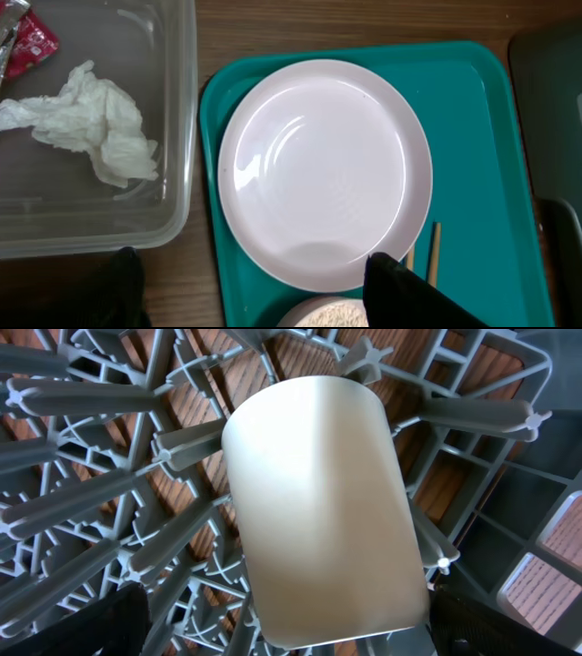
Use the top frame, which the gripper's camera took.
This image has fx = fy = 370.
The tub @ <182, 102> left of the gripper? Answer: Yes
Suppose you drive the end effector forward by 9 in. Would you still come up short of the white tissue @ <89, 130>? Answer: No
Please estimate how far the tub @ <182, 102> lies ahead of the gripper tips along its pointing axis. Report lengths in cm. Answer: 11.1 cm
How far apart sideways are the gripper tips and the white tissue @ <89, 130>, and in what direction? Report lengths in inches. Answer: Left 4.3 in
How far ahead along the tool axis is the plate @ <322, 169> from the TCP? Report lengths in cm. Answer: 19.7 cm
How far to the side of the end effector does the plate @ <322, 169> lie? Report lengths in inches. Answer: Right 2.2 in
